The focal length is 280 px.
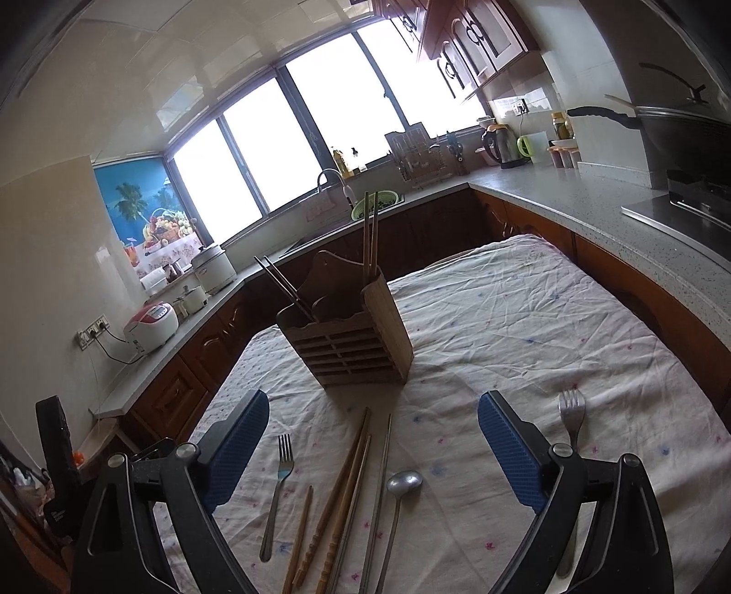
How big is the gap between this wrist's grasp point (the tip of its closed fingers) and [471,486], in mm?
165

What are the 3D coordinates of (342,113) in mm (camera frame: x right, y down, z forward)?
(-221, -1528, 1741)

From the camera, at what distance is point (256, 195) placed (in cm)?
210.0

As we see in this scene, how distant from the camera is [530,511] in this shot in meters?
0.16

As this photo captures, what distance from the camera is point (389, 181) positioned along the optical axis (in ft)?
5.83

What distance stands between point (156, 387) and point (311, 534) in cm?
105.9

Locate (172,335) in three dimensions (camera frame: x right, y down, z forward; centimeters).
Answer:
(-106.1, 11.4, 122.7)

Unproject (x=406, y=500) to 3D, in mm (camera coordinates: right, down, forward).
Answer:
(33, 174, 220)

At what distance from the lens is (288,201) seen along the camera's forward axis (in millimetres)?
2141

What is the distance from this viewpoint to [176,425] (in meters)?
0.91

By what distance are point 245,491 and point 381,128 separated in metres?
2.21

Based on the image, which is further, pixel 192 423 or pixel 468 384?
pixel 192 423

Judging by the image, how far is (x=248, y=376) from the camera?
0.57 meters

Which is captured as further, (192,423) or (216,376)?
(216,376)

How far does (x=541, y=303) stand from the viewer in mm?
363

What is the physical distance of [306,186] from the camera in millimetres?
2064

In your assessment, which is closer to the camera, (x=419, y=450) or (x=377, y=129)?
(x=419, y=450)

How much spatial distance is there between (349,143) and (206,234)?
1549 millimetres

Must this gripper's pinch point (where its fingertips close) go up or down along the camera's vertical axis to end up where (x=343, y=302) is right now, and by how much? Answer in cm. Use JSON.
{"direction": "up", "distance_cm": 5.1}

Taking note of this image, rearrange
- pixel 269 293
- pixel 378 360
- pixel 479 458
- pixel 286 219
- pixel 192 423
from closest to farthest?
pixel 479 458 → pixel 378 360 → pixel 192 423 → pixel 269 293 → pixel 286 219

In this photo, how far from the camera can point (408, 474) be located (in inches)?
9.58

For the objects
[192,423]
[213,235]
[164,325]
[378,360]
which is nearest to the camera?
[378,360]

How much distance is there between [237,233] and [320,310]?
7.649 ft

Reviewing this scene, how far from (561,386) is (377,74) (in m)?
2.29

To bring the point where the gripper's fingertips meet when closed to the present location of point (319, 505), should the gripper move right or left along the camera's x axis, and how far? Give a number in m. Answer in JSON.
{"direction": "left", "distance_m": 0.056}

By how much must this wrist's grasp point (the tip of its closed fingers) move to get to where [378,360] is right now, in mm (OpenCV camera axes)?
(7, 23, 230)

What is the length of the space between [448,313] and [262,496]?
39.2 cm
